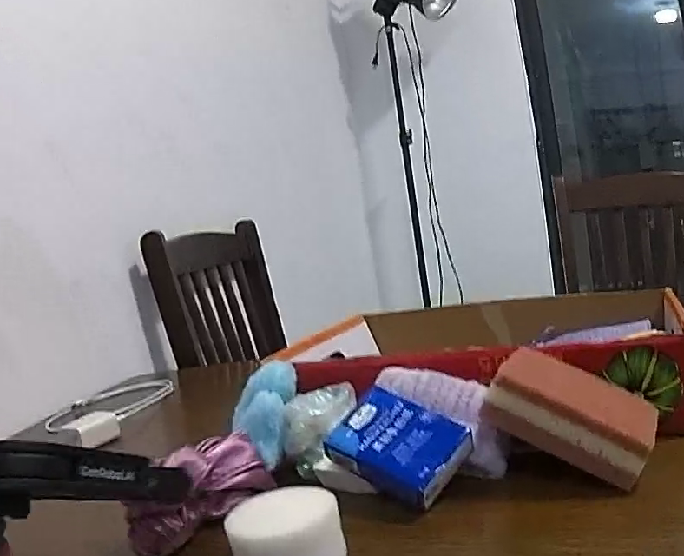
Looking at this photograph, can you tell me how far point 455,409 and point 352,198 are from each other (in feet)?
5.89

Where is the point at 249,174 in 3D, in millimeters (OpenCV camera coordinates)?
(-224, -254, 1538)

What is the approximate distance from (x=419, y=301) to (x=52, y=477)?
198.4 centimetres

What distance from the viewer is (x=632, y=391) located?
0.38m

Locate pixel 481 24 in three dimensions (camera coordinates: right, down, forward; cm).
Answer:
(42.5, -87.1, 202.4)

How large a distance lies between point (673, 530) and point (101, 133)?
1.06 m

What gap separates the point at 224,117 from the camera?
1453 mm

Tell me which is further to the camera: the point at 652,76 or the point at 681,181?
the point at 652,76

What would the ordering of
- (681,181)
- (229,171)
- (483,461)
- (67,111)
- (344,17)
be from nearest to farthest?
(483,461)
(67,111)
(681,181)
(229,171)
(344,17)

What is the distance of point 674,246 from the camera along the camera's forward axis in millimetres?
1294

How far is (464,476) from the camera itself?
38.1 centimetres

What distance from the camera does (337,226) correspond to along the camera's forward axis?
1.99 m

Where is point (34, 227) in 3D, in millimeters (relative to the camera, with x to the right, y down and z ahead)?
(-467, -99, 905)

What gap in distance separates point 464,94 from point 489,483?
6.184 ft

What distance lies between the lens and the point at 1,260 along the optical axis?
0.83m

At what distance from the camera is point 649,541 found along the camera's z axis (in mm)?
258

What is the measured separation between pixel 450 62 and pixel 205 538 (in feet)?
6.47

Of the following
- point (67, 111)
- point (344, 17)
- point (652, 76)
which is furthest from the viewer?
point (344, 17)

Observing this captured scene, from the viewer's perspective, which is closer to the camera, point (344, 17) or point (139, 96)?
point (139, 96)

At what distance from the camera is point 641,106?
197.9 centimetres

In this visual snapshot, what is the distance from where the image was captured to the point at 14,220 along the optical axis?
2.842ft

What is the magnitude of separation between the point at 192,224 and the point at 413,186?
872 mm

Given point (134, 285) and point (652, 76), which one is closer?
point (134, 285)
